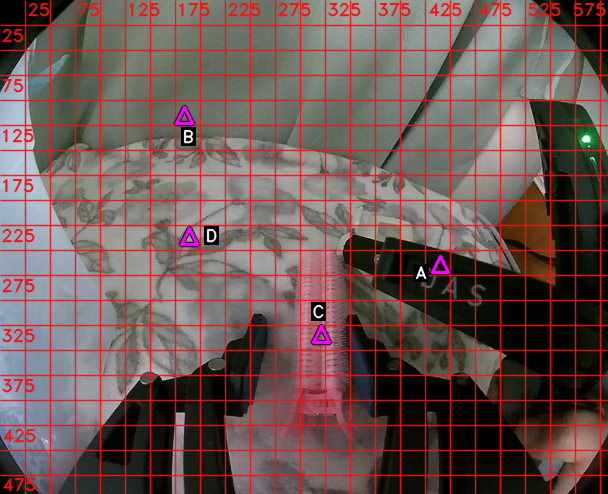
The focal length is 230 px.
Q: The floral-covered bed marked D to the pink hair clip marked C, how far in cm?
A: From the floral-covered bed marked D to the pink hair clip marked C it is 11.5cm.
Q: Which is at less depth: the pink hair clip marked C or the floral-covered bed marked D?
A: Between the pink hair clip marked C and the floral-covered bed marked D, the lens is nearest to the pink hair clip.
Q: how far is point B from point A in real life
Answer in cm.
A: The estimated distance from point B to point A is 28.1cm.
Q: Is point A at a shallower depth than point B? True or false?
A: true
